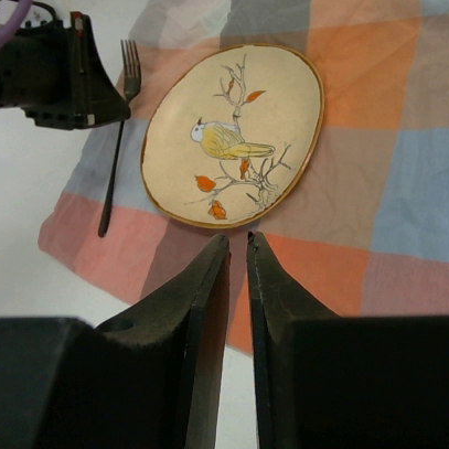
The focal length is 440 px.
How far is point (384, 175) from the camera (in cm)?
33.8
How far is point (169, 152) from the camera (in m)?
0.455
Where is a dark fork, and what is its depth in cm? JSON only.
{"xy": [130, 54], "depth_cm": 52.8}
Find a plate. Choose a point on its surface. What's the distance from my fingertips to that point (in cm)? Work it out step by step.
Where the fingertips would meet: pixel (238, 243), depth ≈ 14.9 cm
Plate: pixel (231, 139), depth ≈ 42.7 cm
Forward = object depth − fingertip depth = 42.7 − 14.9 = 27.8 cm
Right of the fingertips ≈ -1.7 cm
Down from the fingertips ≈ -6.6 cm
Distance = √(forward² + right² + down²) = √(27.8² + (-1.7)² + (-6.6)²) = 28.6 cm
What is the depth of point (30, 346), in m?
0.033
